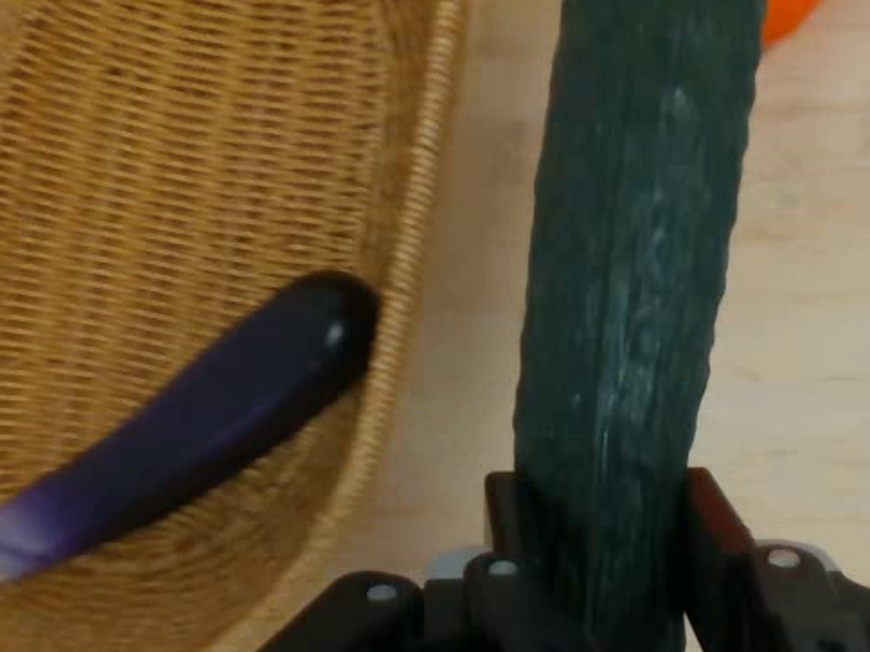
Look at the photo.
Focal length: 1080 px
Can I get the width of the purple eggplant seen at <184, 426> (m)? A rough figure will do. 0.04
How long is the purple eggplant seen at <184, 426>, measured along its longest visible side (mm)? 182
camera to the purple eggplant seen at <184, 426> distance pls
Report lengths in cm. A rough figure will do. 38
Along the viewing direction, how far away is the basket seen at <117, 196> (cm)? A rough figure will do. 44
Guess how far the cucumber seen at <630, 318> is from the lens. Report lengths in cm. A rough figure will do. 17
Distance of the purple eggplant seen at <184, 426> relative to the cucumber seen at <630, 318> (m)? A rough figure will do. 0.24
